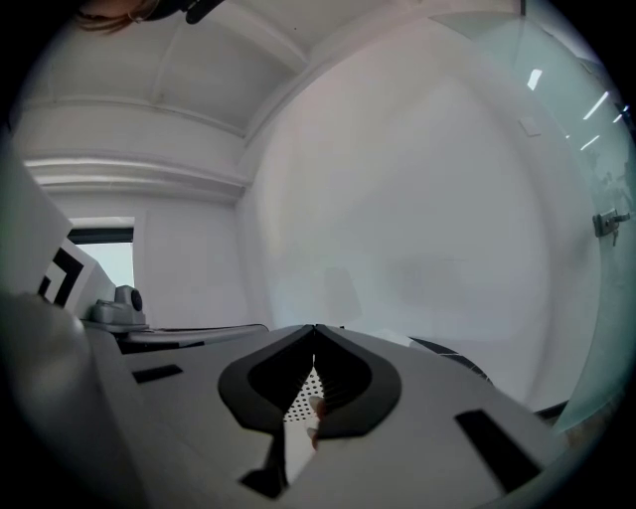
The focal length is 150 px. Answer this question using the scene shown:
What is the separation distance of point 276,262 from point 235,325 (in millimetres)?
916

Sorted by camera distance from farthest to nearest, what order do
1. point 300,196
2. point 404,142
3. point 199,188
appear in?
point 199,188 → point 300,196 → point 404,142

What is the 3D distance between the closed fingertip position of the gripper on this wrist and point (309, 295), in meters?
0.851

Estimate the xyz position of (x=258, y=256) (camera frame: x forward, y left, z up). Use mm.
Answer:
(1283, 527, -31)

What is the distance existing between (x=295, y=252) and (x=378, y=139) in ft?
2.619

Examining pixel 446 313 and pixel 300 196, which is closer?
pixel 446 313

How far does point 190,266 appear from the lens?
3.844 feet

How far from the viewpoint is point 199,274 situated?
4.015ft

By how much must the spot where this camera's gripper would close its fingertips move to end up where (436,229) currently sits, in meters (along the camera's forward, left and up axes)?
(0.389, -0.472, 0.149)

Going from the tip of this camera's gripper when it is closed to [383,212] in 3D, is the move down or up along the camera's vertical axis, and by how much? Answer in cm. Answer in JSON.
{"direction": "up", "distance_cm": 23.7}

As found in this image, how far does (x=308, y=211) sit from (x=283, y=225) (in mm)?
247

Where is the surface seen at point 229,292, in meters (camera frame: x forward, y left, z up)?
(1.409, 0.930, -0.410)

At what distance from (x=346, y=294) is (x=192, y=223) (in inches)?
64.37

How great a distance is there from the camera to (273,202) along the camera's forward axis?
111.0 centimetres

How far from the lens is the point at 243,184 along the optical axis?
1320mm

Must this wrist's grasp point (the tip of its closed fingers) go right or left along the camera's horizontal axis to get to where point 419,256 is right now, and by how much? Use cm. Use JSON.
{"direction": "right", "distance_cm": 42.1}

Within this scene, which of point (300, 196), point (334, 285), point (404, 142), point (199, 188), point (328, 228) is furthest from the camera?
point (199, 188)

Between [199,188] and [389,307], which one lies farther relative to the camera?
[199,188]

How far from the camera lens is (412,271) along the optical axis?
1.848ft

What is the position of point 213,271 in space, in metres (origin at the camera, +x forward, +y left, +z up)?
(1.334, 1.061, -0.186)

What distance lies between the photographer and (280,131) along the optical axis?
104.0 centimetres

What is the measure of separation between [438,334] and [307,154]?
3.969 ft

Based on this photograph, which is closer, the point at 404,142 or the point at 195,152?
the point at 404,142

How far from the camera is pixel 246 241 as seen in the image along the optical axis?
1.420 meters

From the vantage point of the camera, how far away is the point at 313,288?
906mm

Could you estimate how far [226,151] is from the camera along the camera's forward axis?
60.04 inches

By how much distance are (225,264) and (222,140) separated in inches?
64.16
